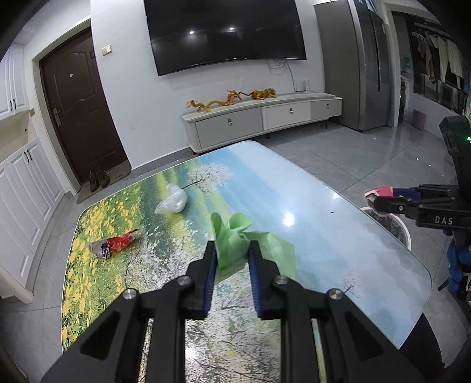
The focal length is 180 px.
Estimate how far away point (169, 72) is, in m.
1.119
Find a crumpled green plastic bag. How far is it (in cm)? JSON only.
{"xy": [232, 244], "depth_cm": 10.7}
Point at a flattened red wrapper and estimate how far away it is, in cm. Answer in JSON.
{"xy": [113, 244], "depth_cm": 26.5}
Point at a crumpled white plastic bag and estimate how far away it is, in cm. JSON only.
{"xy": [172, 203], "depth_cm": 31.5}
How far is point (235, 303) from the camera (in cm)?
18.9
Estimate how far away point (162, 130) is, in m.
1.456
